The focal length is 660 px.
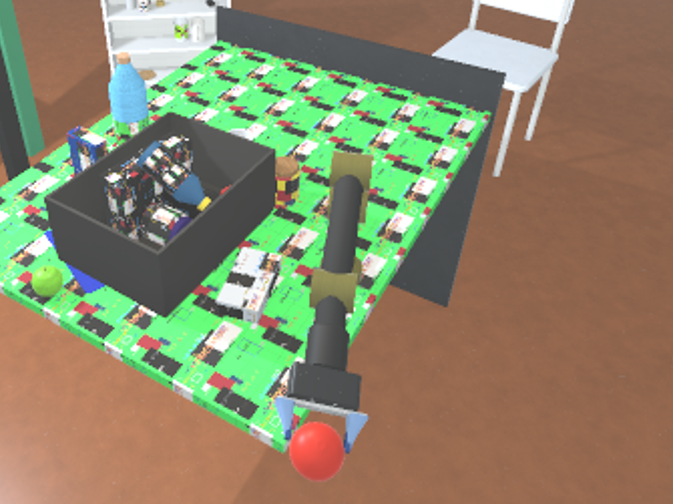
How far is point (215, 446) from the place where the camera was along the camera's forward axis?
6.524 ft

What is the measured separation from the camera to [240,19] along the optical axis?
2.097 metres

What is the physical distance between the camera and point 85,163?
1.436 meters

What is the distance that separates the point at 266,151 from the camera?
1.439 metres

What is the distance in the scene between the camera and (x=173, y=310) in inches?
50.90

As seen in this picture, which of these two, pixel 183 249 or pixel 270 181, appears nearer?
pixel 183 249

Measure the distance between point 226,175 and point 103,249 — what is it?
1.303 ft

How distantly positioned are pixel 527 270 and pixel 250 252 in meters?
1.555

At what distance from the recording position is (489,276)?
261.5cm

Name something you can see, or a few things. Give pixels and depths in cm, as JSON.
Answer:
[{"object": "jar", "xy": [286, 179], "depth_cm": 150.3}, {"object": "box", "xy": [250, 286], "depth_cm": 131.0}, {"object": "bottle", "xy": [127, 99], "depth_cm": 145.2}]

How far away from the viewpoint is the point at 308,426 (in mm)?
976

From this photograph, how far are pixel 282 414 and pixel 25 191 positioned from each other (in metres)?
0.932

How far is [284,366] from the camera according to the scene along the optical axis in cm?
122.7

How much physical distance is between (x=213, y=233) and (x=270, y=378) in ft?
1.015

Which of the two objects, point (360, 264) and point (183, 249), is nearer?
point (183, 249)

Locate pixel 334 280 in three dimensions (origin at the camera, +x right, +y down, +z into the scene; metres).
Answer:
(-0.005, 0.044, 1.090)

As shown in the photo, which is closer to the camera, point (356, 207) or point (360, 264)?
point (356, 207)

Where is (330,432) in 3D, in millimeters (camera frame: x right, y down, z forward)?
(-12, 250, 972)
